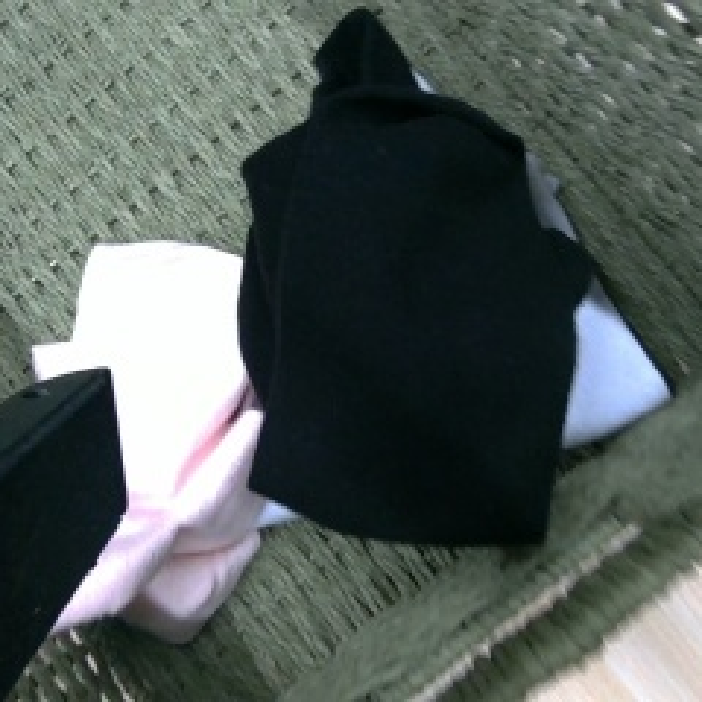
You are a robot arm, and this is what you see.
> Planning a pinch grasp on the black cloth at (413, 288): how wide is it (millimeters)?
106 millimeters
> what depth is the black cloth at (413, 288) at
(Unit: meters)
0.175 meters
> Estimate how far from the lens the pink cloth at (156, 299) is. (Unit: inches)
9.0 inches
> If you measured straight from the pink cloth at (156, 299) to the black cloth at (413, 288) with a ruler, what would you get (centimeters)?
10.3 centimeters
